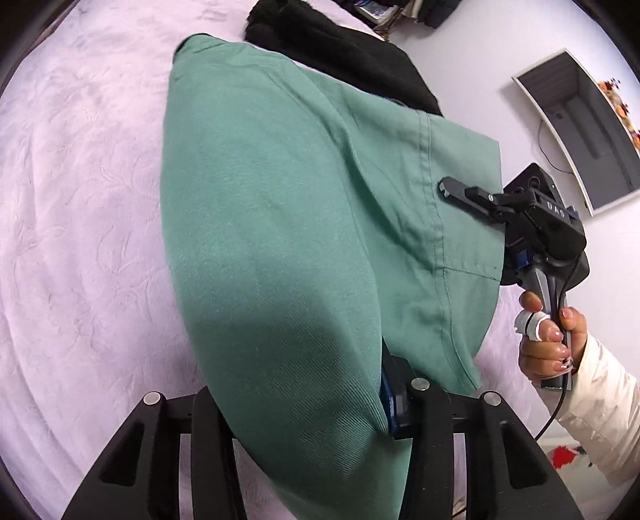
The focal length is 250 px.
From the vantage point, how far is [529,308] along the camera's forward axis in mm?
189

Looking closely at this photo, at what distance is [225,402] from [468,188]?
0.219 meters

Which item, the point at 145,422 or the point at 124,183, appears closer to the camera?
the point at 145,422

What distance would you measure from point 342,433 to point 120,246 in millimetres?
167

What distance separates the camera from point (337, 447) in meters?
0.067

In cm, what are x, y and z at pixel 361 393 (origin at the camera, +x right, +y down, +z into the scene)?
(1.3, 3.9, 7.4)

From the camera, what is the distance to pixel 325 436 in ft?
0.225

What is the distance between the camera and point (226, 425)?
0.209ft

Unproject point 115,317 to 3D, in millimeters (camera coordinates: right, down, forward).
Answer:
(-131, 28, 114)

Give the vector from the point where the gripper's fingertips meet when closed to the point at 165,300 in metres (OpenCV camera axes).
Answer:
(-0.101, -0.017, 0.005)

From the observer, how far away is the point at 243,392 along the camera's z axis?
0.069m

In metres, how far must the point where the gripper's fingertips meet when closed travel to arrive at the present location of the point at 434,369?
0.105

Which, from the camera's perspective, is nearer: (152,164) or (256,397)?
(256,397)

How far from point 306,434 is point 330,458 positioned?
0.042 feet

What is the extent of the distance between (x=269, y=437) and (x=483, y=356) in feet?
1.191

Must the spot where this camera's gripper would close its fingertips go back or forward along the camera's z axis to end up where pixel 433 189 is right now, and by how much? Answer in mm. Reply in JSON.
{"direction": "forward", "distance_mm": 46}

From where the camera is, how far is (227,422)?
0.217 ft

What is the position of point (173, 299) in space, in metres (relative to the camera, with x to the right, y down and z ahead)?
(-0.097, 0.017, 0.139)

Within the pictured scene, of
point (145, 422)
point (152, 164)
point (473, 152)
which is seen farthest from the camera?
point (473, 152)

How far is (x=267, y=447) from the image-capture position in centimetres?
6.7

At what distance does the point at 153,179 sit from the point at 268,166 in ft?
0.353

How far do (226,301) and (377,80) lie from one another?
1.401 ft

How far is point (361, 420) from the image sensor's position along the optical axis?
7.1 centimetres

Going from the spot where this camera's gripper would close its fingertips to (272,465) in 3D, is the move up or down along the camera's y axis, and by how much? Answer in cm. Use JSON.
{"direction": "down", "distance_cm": 3.3}

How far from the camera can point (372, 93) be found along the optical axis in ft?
1.105

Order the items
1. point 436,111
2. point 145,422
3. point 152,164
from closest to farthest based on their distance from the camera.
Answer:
point 145,422
point 152,164
point 436,111

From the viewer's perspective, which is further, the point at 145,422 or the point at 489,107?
the point at 489,107
